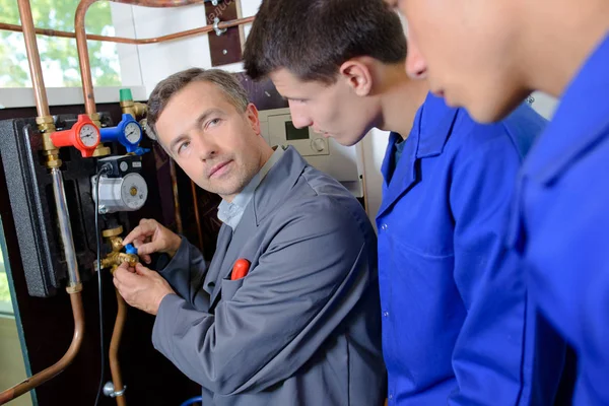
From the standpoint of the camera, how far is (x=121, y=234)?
3.85 ft

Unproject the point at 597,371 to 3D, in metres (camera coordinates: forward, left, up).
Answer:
(0.28, -0.18, -0.11)

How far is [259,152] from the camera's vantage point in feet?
3.58

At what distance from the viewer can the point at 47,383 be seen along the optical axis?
1065 millimetres

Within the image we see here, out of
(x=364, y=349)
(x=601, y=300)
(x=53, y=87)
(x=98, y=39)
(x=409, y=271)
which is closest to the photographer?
(x=601, y=300)

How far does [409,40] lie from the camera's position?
1.53ft

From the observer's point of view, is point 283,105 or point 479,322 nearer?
point 479,322

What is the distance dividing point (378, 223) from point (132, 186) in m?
0.60

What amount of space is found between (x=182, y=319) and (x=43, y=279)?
33cm

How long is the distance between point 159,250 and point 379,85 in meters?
0.78

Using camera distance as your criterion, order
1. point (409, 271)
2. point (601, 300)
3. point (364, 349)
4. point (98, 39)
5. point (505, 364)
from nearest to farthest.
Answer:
point (601, 300) → point (505, 364) → point (409, 271) → point (364, 349) → point (98, 39)

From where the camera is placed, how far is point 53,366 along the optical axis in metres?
0.99

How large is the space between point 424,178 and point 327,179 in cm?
36

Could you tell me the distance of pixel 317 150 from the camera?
52.4 inches

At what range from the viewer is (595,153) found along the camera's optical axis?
9.7 inches

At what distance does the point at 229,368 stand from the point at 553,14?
2.49ft

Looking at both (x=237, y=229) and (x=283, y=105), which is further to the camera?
(x=283, y=105)

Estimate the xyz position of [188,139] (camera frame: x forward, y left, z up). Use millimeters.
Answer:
(1087, 284, 155)

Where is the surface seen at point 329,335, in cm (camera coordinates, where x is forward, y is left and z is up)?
(88, -5, -26)

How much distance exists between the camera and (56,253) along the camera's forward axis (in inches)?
39.2

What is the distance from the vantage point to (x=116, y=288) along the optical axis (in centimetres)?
119

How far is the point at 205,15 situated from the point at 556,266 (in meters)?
1.37

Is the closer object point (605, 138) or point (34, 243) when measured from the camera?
point (605, 138)
